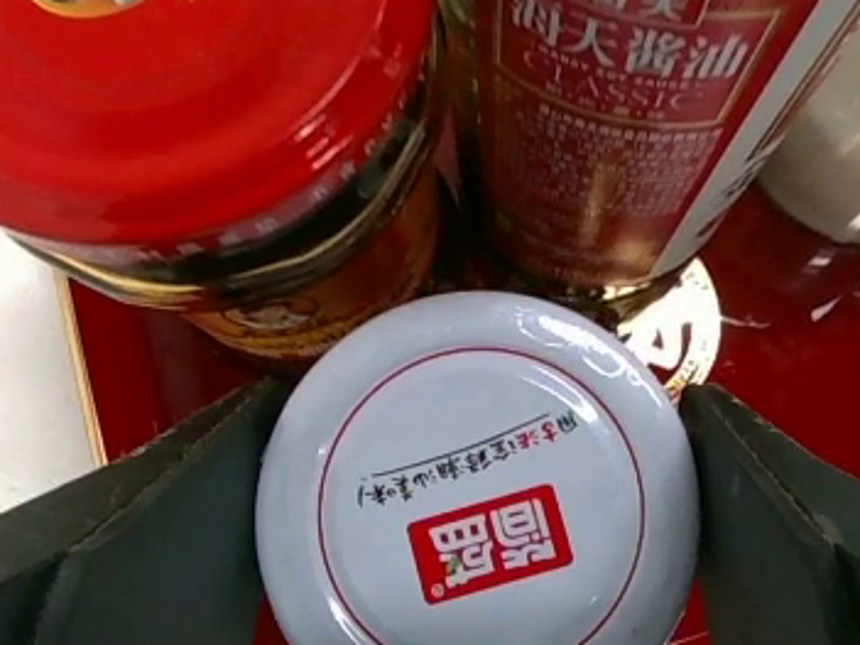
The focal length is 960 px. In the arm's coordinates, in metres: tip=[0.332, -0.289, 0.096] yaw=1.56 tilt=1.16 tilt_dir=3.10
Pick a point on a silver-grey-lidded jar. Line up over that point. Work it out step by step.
Silver-grey-lidded jar: pixel (476, 521)
Going straight down, the gripper lands at: (480, 407)
Offset right in the picture ~ -0.001 m
Offset up in the picture ~ -0.019 m
Picture right, in the arm's axes = (cos(yaw), sin(yaw)) = (cos(1.56), sin(1.56)) = (0.011, 1.000)
Picture up, in the arm's axes = (-sin(yaw), cos(yaw)) = (-1.000, 0.011)
Move = offset right * picture right + offset up * picture up = -0.001 * (0.011, 1.000) + (-0.019) * (-1.000, 0.011) = (0.019, -0.001) m
New position = tip + move = (0.332, -0.289) + (0.019, -0.001) = (0.351, -0.290) m
Distance to move = sqrt(0.019**2 + (-0.001)**2) = 0.019 m
Lined up before moving (within 0.02 m)? 0.019 < 0.02, so yes
